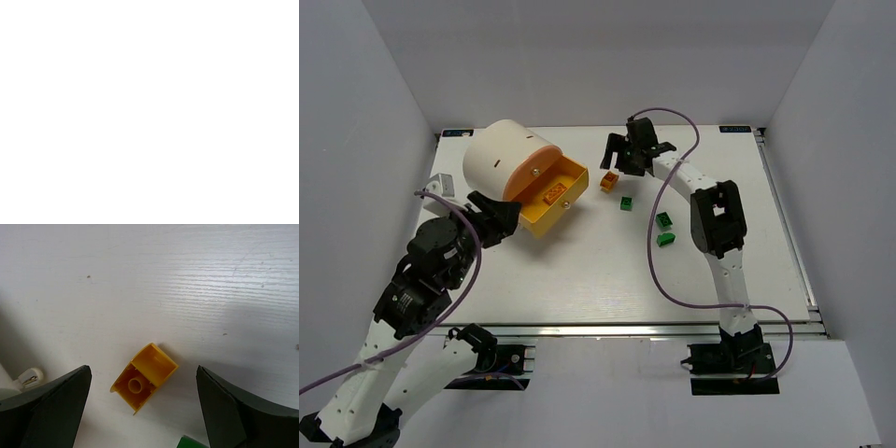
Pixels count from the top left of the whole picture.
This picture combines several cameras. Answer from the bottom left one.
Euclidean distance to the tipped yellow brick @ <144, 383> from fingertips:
0.02 m
